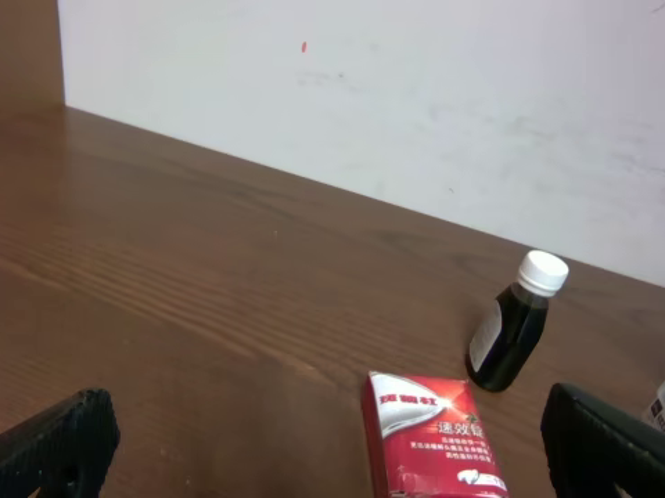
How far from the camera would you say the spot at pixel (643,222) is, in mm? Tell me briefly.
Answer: In this image, the depth of the spot at pixel (643,222) is roughly 546 millimeters.
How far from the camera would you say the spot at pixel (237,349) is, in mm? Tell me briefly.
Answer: In this image, the depth of the spot at pixel (237,349) is roughly 335 millimeters.
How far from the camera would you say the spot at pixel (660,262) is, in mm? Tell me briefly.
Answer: In this image, the depth of the spot at pixel (660,262) is roughly 563 millimeters.
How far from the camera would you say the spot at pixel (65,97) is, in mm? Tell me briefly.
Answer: In this image, the depth of the spot at pixel (65,97) is roughly 662 millimeters.
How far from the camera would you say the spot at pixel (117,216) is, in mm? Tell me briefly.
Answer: In this image, the depth of the spot at pixel (117,216) is roughly 450 millimeters.
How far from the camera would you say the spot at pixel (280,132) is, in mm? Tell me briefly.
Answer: In this image, the depth of the spot at pixel (280,132) is roughly 607 millimeters.
